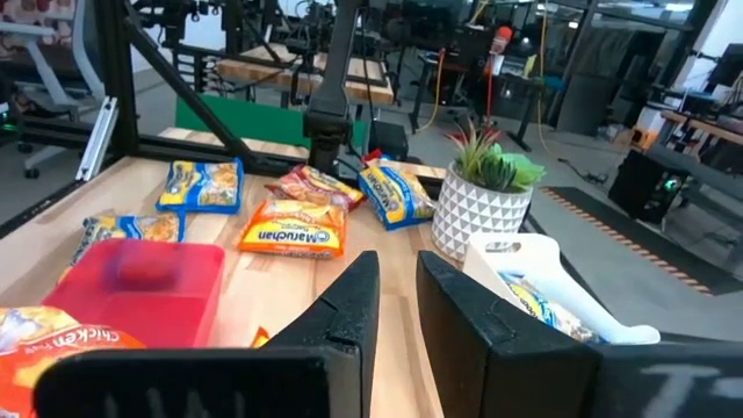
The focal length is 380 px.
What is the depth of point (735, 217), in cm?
309.1
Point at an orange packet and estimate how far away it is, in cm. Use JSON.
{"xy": [295, 228], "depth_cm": 52.7}
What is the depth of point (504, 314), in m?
0.068
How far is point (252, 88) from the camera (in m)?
1.704
